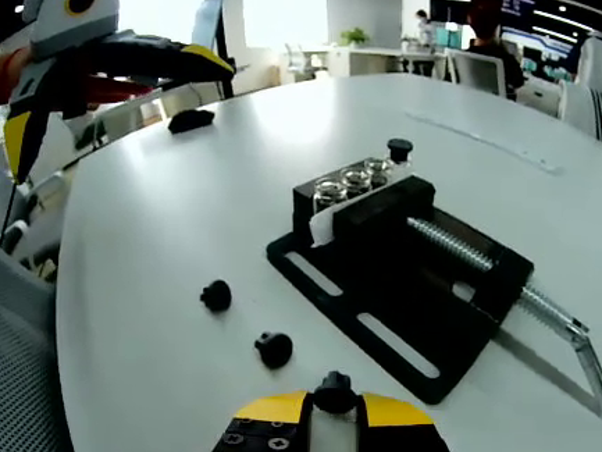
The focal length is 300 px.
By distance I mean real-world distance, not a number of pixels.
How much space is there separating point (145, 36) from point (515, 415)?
363 mm

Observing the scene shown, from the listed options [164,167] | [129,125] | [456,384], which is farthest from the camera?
[129,125]

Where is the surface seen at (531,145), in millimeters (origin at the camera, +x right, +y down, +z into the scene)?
(403, -158, 395)

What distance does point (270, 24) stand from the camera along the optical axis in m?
3.964

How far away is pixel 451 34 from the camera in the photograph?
2.995 meters

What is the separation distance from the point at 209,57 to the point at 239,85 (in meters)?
4.729

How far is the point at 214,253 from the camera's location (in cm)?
22.0

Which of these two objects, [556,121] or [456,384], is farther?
[556,121]

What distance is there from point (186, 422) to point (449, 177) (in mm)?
320

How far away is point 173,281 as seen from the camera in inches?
7.81

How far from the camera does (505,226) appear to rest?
217mm

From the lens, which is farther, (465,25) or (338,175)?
(465,25)

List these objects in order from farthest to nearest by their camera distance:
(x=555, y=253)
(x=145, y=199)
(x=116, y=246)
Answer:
(x=145, y=199) > (x=116, y=246) > (x=555, y=253)

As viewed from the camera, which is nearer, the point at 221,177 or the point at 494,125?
the point at 221,177

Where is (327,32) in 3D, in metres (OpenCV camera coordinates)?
(0.380, -3.486, 4.475)

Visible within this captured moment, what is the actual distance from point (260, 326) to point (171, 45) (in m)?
0.220

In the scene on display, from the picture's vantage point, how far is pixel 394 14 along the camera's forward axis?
4.839 metres

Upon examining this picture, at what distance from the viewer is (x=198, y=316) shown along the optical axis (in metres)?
0.172

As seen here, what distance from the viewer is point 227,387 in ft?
0.435

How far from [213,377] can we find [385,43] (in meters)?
6.524

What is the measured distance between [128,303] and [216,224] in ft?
0.333

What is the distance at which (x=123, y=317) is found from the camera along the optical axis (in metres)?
0.173

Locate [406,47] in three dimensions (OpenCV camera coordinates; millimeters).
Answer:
(1506, -2750, 3696)
